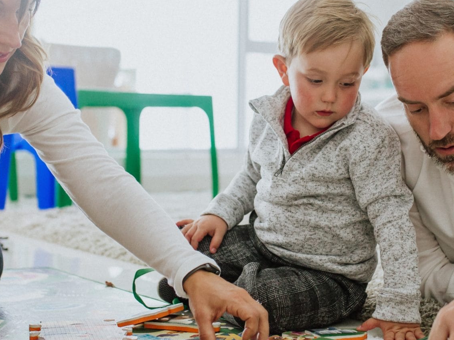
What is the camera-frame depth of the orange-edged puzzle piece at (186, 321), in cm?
144.2
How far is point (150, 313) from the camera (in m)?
1.475
